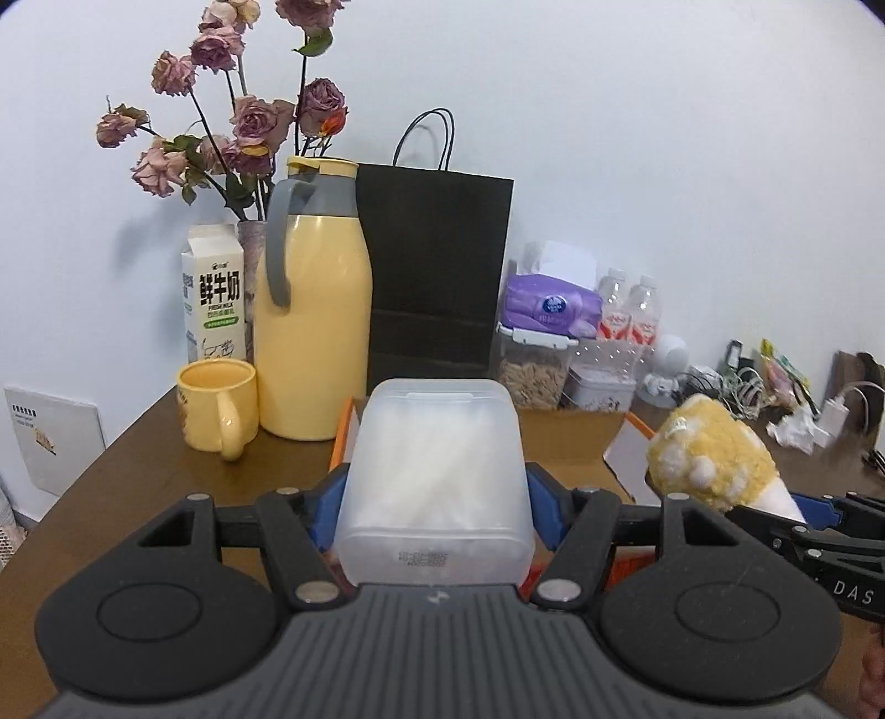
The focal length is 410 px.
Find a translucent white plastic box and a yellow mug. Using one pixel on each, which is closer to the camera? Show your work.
Translucent white plastic box: pixel (435, 508), depth ≈ 11.3 cm
Yellow mug: pixel (216, 390), depth ≈ 37.7 cm
Compare the depths: 11.3 < 37.7
Closer to the camera: translucent white plastic box
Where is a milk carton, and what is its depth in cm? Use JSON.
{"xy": [213, 255], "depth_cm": 45.5}
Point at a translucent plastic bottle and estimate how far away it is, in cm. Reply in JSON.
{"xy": [643, 305], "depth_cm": 66.6}
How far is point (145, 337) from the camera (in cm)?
65.0
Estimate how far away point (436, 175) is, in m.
0.51
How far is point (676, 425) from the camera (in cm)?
17.5
